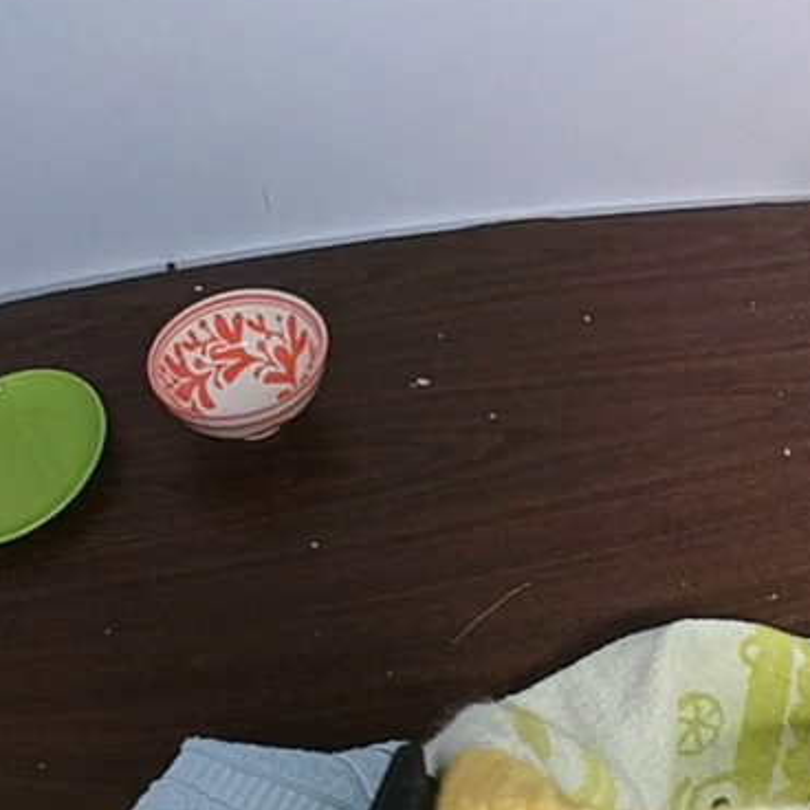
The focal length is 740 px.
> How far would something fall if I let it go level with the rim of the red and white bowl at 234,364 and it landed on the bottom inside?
4.5cm
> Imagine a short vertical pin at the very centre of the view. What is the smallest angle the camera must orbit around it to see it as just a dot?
43 deg
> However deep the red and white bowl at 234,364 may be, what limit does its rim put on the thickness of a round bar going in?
10.6cm
